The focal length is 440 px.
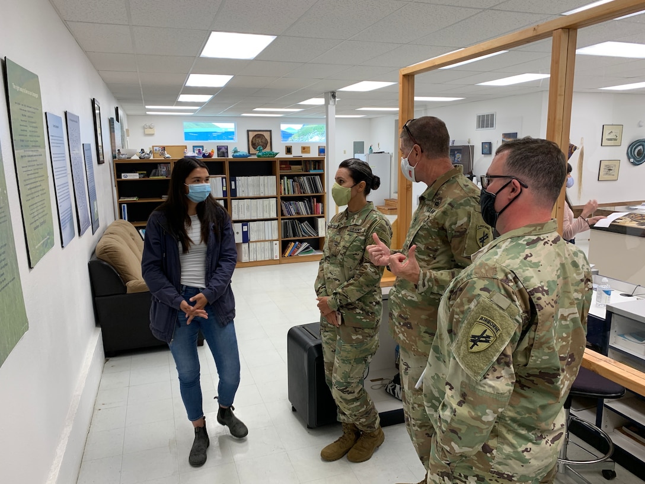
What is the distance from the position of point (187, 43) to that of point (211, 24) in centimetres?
71

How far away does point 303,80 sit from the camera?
629 cm

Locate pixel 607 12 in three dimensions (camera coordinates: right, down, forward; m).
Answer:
(1.08, -0.87, 1.69)

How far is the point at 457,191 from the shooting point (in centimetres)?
175

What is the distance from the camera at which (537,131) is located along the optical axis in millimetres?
2158

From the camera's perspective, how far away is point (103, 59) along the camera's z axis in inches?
185

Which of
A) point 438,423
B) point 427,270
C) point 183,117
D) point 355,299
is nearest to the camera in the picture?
point 438,423

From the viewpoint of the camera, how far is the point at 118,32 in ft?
12.2

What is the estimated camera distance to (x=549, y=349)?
3.62ft

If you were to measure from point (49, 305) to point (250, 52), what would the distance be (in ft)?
11.0

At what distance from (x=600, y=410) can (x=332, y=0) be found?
301cm

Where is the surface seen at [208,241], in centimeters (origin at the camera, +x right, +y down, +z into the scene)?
(-59, 0, 230)

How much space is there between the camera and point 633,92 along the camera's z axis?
1.86 metres

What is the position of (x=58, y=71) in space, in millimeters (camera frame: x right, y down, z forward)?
(-1750, -1129, 2939)

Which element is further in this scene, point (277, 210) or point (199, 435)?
point (277, 210)

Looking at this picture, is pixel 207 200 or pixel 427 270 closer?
pixel 427 270

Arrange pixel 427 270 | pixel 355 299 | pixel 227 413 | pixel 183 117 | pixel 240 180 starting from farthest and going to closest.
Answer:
pixel 183 117 > pixel 240 180 > pixel 227 413 > pixel 355 299 > pixel 427 270

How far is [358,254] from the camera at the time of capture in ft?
7.12

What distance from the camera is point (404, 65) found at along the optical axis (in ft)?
17.3

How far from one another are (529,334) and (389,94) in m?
7.41

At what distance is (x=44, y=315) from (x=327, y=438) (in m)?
1.61

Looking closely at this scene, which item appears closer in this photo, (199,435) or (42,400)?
(42,400)

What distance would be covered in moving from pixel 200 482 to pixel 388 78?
5.48m
